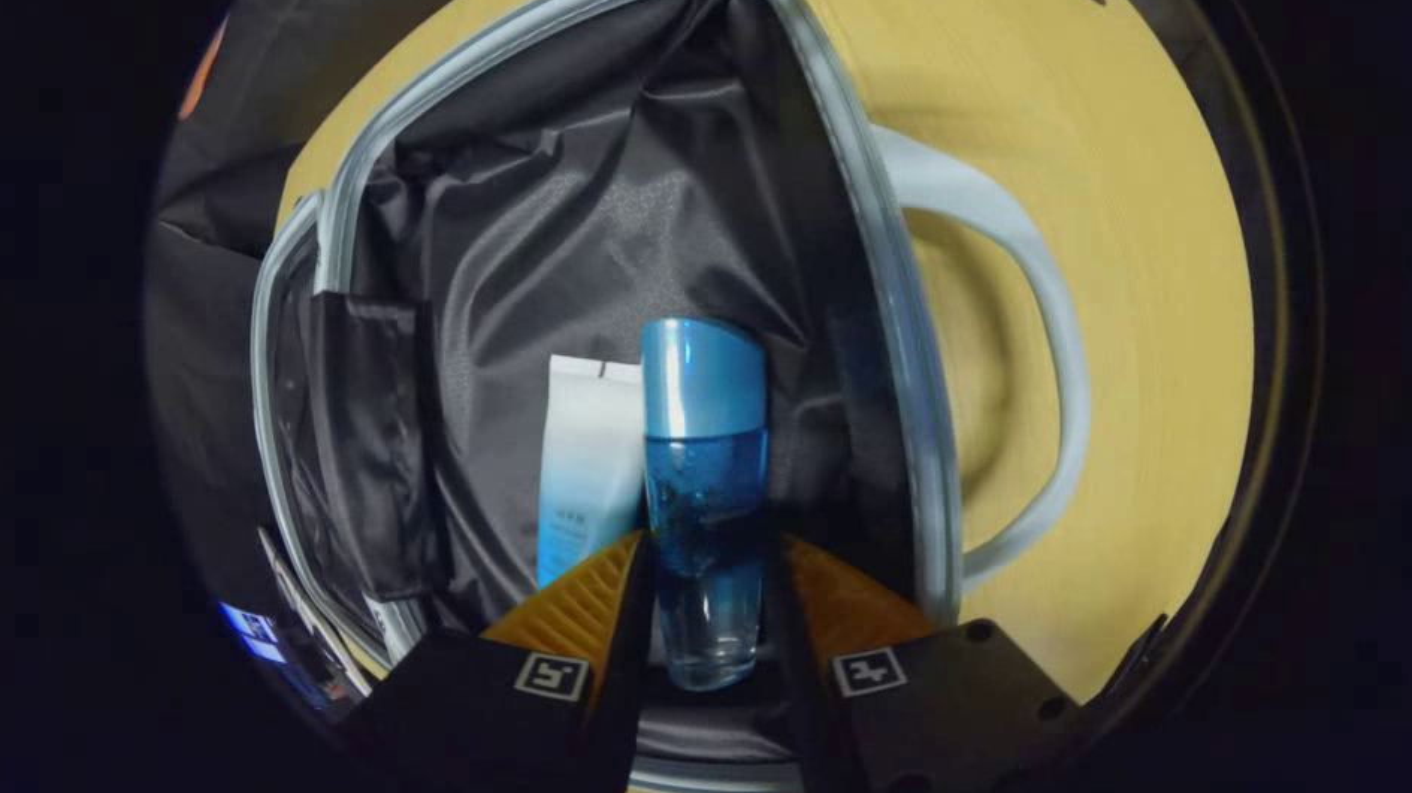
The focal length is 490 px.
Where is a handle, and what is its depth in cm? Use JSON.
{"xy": [1024, 375], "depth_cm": 20.9}
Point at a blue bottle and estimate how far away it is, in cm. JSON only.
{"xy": [704, 481], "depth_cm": 13.0}
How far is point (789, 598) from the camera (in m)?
0.098
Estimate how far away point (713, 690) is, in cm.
13.2
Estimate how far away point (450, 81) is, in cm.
17.5
